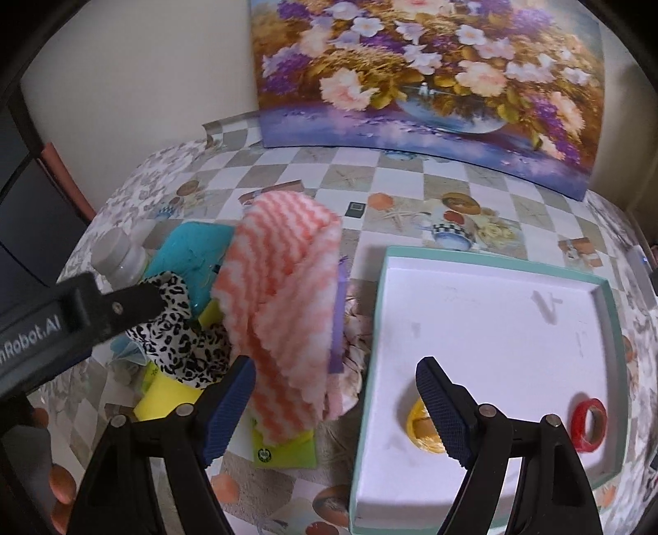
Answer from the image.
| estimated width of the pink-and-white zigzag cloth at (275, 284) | 6.3 cm |
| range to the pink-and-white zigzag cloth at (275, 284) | 18.4 cm |
